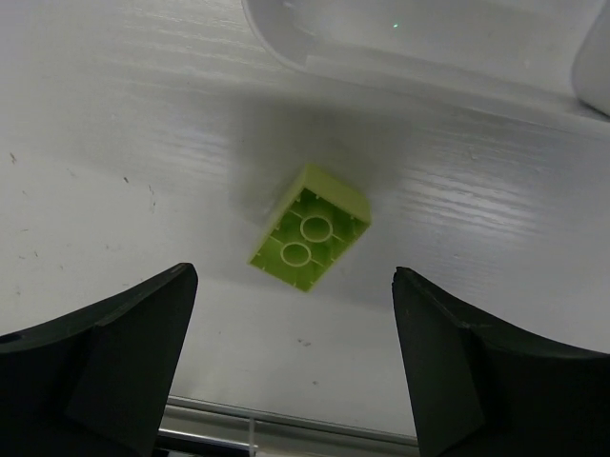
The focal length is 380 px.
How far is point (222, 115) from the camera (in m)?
0.148
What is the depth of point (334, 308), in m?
0.204
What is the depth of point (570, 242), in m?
0.168
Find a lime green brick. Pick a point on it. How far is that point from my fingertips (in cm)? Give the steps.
Where the fingertips would meet: pixel (289, 273), depth ≈ 14.9 cm
Lime green brick: pixel (322, 214), depth ≈ 14.7 cm
Ahead = object depth - fingertip depth = 14.7 - 14.9 = -0.2 cm
Right of the fingertips ≈ 1.3 cm
Down from the fingertips ≈ -2.3 cm
Straight-line distance = √(ahead² + right² + down²) = √((-0.2)² + 1.3² + (-2.3)²) = 2.6 cm
